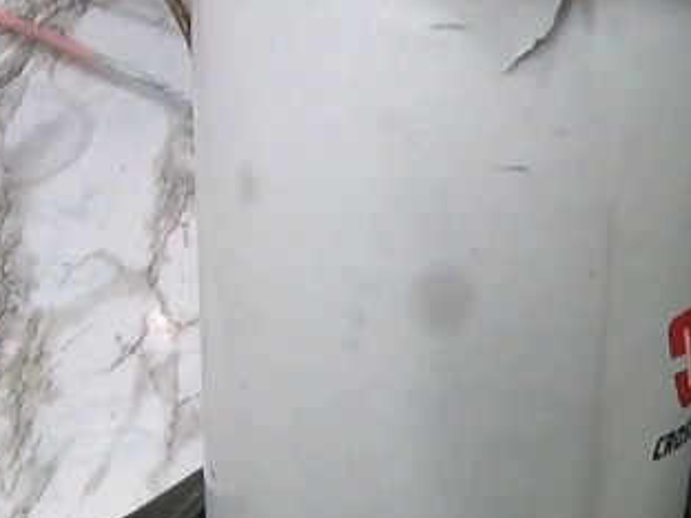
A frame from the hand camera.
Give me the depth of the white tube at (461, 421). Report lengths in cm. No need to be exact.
8

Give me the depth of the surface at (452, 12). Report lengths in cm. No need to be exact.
7

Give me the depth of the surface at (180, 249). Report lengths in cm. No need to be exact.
46

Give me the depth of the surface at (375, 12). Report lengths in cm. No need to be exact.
8

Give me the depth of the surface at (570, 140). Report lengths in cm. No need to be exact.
8

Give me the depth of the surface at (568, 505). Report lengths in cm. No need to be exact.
8

